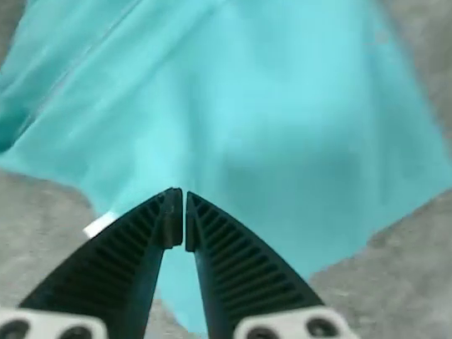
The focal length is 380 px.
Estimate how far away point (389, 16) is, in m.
0.150
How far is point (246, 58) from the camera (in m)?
0.150
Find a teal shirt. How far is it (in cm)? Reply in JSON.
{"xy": [268, 80], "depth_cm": 15.3}
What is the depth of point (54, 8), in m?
0.143
